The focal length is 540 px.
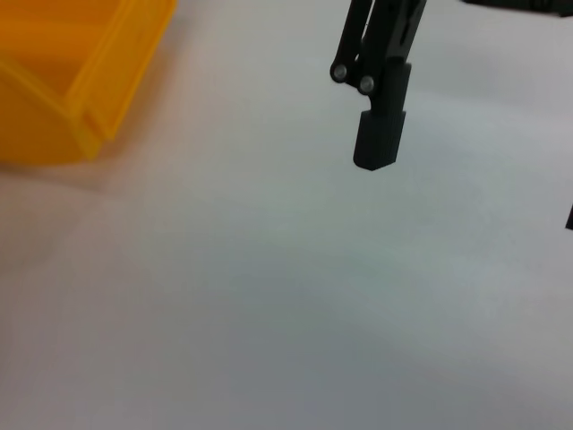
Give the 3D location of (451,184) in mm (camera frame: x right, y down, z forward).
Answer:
(85, -16, 272)

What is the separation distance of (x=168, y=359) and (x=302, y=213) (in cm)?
9.3

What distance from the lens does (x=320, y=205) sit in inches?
10.67

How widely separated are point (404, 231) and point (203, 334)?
10.5 centimetres

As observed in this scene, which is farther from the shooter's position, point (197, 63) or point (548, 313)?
point (197, 63)

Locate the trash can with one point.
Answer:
(72, 81)

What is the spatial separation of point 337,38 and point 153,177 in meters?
0.14

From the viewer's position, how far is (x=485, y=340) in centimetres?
23.0

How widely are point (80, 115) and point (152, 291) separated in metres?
0.08

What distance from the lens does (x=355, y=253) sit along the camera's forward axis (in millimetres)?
256

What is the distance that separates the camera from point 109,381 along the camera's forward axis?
23.1 cm

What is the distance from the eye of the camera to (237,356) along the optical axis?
9.17 inches

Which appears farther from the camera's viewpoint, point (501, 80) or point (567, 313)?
point (501, 80)

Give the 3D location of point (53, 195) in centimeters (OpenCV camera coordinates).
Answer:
(-11.8, -1.1, 28.5)

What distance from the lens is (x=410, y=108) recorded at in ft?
0.99

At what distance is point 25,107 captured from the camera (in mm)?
233

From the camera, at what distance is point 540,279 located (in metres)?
0.24

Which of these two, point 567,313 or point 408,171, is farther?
point 408,171
